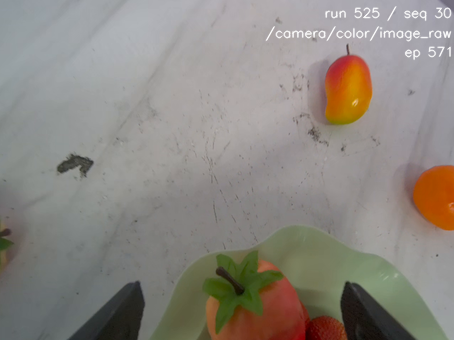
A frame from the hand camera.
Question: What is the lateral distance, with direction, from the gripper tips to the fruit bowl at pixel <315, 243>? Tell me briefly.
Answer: 5.3 cm right, roughly.

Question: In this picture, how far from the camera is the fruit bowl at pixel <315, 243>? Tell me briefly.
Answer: About 17.7 cm.

